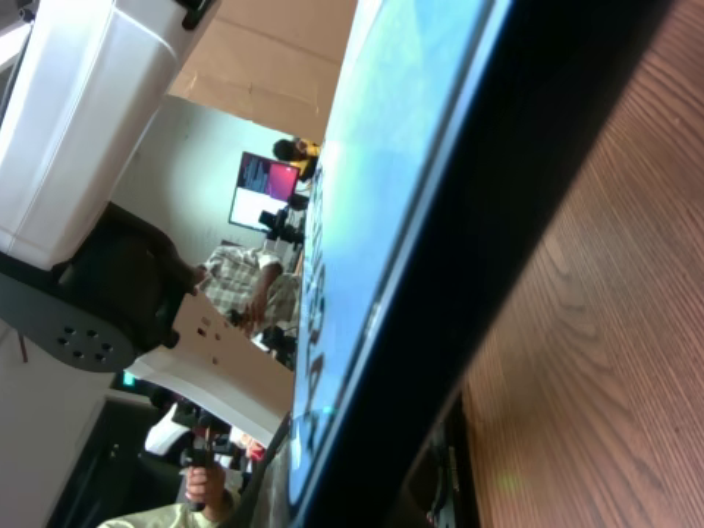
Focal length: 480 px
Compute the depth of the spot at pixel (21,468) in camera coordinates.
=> It's 334 cm away.
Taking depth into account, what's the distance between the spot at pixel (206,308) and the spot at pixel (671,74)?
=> Approximately 40 cm.
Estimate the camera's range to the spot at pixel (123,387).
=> Its depth is about 385 cm.
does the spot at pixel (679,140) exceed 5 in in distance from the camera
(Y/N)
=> Y
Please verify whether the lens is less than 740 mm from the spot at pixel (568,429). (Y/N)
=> Y
